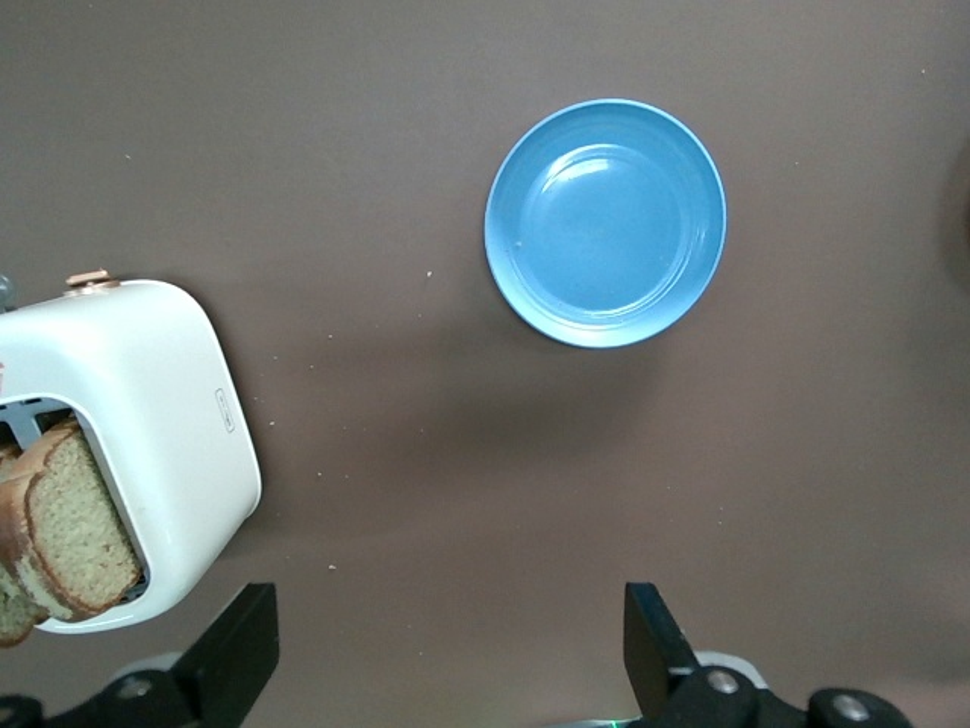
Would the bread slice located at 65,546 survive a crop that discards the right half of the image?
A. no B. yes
B
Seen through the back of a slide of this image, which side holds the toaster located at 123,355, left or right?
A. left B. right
B
